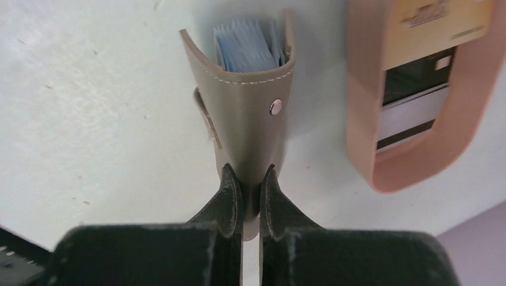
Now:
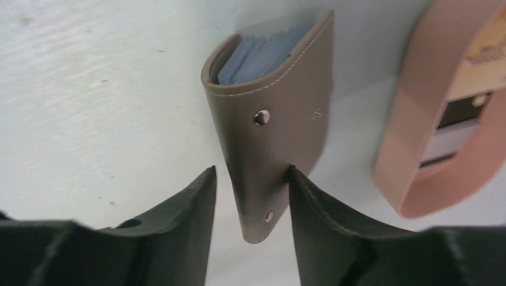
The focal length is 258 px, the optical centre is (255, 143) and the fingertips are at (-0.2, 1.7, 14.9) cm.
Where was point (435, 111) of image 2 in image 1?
[375, 86]
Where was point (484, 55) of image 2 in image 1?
[422, 15]
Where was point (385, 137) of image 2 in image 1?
[347, 116]
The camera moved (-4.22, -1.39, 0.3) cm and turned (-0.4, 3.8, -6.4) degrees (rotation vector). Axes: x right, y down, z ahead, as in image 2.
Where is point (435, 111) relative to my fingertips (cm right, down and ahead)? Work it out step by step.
In image 1: (375, 86)
Lens distortion: small
Without the rotation = (375, 86) rotated by (0.4, -3.8, 6.4) degrees = (360, 98)
Disparity in x = 360 - 435 = -75 px
Pixels from centre = 360 - 255 = 105 px
Depth = (focal length × move right - pixels from centre × move ahead) / disparity = (258 × (-4.22) - 105 × 0.3) / (-75) = (-1088.76 - 31.5) / (-75) = -1120.26 / (-75) = 14.9 cm
Right of the camera = (x - centre x) × depth / focal length = (435 - 255) × 14.9 / 258 = 10.4 cm
Down from the camera = (y - centre y) × depth / focal length = (111 - 143) × 14.9 / 258 = -1.8 cm
Offset = (right, down, depth) - fingertips = (10.4, -1.8, 14.9) - (-0.2, 1.7, 14.9) = (10.6, -3.5, 0.0) cm
Is that point where the fingertips would close? no
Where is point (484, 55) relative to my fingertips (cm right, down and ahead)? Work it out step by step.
In image 1: (422, 15)
Lens distortion: small
Without the rotation = (422, 15) rotated by (0.4, -3.8, 6.4) degrees = (412, 36)
Disparity in x = 412 - 484 = -72 px
Pixels from centre = 412 - 255 = 157 px
Depth = (focal length × move right - pixels from centre × move ahead) / disparity = (258 × (-4.22) - 157 × 0.3) / (-72) = (-1088.76 - 47.1) / (-72) = -1135.86 / (-72) = 15.8 cm
Right of the camera ≈ 14.2 cm
Down from the camera ≈ -5.4 cm
Offset = (right, down, depth) - fingertips = (14.2, -5.4, 15.8) - (-0.2, 1.7, 14.9) = (14.4, -7.1, 0.9) cm
Is that point where the fingertips would close? no
